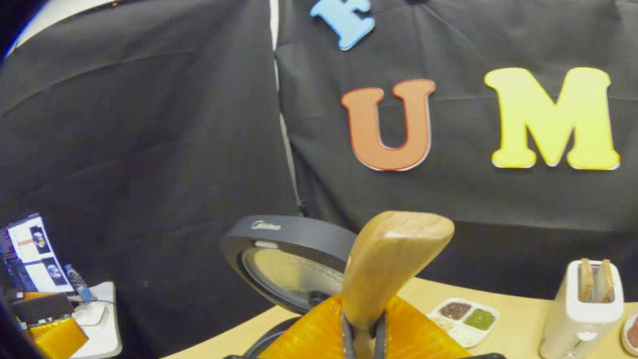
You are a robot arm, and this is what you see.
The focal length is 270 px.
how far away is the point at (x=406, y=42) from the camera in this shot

66.5 cm

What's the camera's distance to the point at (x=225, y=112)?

93.1 cm

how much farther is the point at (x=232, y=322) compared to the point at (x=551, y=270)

62.5 cm

